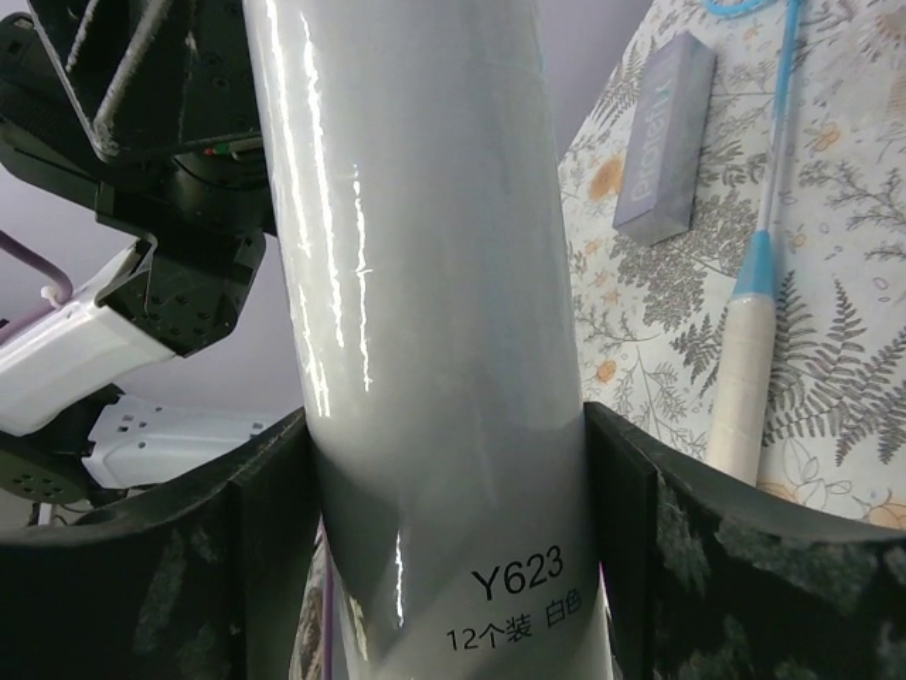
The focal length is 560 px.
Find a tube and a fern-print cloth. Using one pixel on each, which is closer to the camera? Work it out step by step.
Tube: at (406, 128), depth ≈ 9.8 cm
Fern-print cloth: at (649, 303), depth ≈ 41.2 cm
Comparison: 9.8 < 41.2
Closer to the camera: tube
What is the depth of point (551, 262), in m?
0.111
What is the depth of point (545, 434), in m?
0.110
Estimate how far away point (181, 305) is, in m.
0.287
